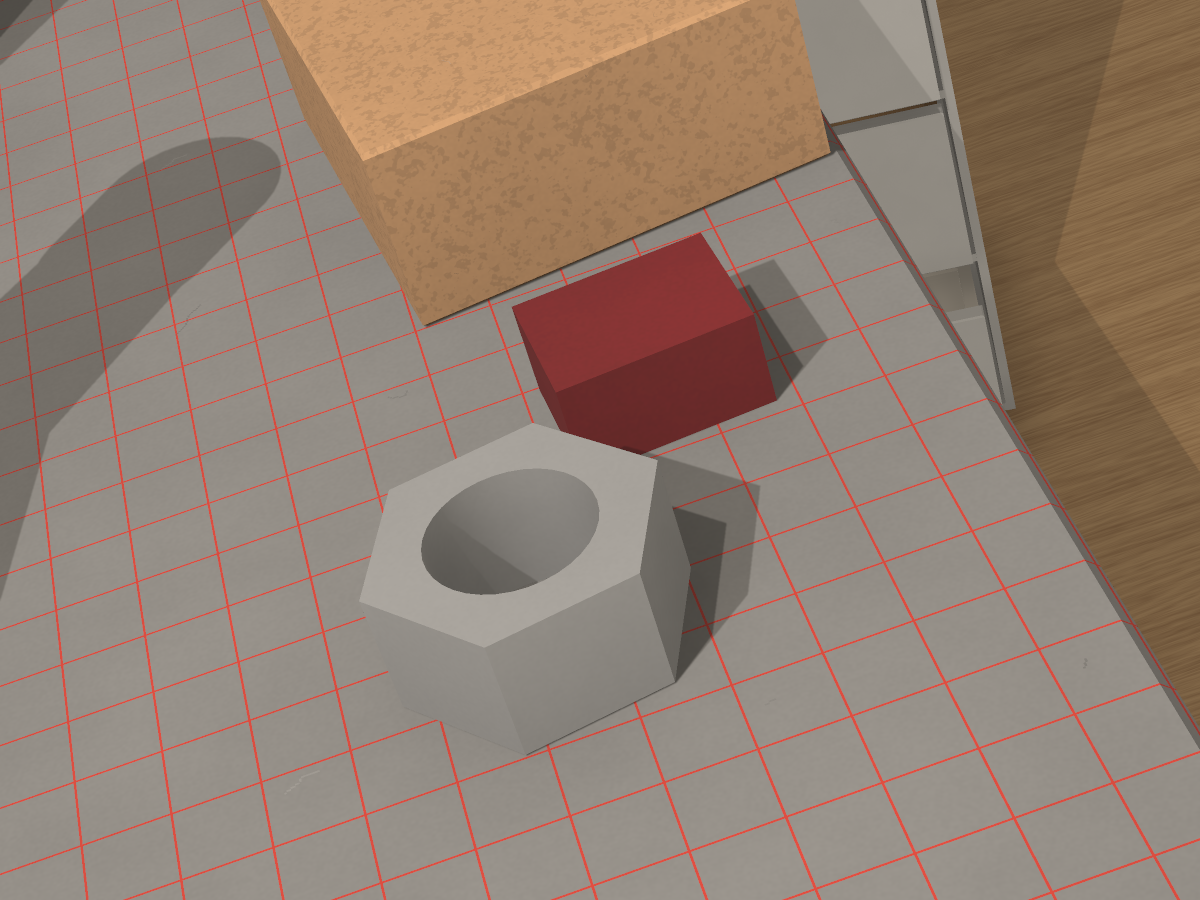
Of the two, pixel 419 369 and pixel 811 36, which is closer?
pixel 419 369

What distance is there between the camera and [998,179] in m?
1.91

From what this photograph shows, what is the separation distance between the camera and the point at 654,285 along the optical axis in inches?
15.82

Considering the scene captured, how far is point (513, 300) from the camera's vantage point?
17.21 inches

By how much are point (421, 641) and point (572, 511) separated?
32 mm

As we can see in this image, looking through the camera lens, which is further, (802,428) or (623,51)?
(623,51)

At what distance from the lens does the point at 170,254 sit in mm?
474

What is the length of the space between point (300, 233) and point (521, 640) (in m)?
0.14

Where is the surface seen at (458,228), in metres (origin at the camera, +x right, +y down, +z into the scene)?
(-0.022, -0.035, 0.429)

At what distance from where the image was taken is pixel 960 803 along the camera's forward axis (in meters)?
0.33

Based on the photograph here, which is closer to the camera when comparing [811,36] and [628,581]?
[628,581]

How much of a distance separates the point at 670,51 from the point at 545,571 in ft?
0.30

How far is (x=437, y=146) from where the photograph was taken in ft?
1.38

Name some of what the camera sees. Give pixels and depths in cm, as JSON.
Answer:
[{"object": "block", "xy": [647, 349], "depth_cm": 39.0}]

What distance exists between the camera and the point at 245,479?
1.372 ft

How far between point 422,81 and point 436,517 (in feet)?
0.30

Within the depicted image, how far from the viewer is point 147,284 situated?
0.47m

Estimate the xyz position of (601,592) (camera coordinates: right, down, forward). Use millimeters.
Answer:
(0, 18, 347)
